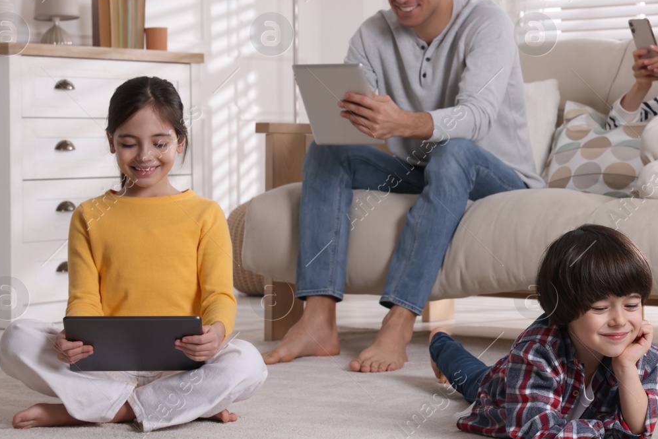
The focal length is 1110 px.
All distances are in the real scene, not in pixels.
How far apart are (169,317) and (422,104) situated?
119 cm

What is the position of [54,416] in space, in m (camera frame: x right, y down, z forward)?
(-0.42, 0.30, 1.77)

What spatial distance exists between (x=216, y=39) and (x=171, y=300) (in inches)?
108

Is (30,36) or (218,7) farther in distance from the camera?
(218,7)

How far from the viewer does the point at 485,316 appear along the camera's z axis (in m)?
3.25

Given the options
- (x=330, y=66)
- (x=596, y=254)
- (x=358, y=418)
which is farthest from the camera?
(x=330, y=66)

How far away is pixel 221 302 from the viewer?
5.69 ft

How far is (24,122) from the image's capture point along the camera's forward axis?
3.18 m

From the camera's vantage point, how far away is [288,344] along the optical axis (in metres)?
2.35

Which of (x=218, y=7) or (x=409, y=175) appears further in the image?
(x=218, y=7)

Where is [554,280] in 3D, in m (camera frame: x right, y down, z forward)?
(0.29, 0.08, 1.41)

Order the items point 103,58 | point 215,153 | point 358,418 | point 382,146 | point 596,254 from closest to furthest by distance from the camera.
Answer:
point 596,254, point 358,418, point 382,146, point 103,58, point 215,153

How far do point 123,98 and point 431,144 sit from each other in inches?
34.1

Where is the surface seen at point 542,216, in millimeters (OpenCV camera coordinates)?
(431, -6, 2215)

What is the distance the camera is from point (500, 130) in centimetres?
251

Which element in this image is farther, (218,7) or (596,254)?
(218,7)

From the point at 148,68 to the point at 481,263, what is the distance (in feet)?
5.29

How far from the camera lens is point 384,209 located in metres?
2.42

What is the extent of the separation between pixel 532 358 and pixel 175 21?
306cm

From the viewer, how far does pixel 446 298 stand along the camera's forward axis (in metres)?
2.35

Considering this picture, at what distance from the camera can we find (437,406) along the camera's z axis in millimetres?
1843

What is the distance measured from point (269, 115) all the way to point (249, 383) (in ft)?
9.68

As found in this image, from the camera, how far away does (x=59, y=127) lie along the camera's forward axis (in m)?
3.27
